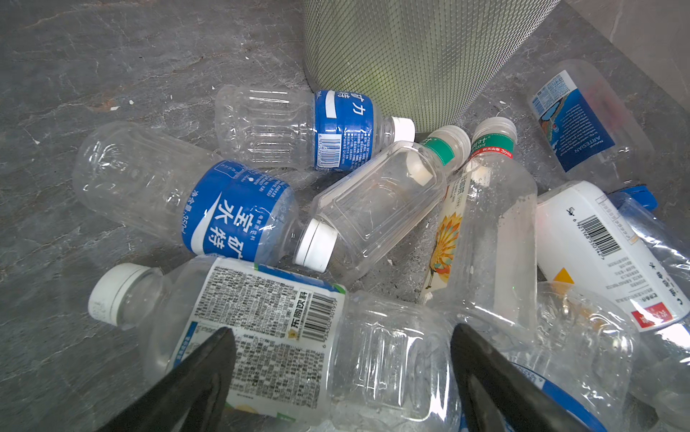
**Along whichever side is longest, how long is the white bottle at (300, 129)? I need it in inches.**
About 6.4in

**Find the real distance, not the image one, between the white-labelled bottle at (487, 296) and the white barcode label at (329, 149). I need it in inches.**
About 5.6in

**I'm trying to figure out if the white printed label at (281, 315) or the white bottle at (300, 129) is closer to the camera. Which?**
The white printed label

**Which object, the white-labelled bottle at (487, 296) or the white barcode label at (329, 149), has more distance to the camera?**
The white barcode label

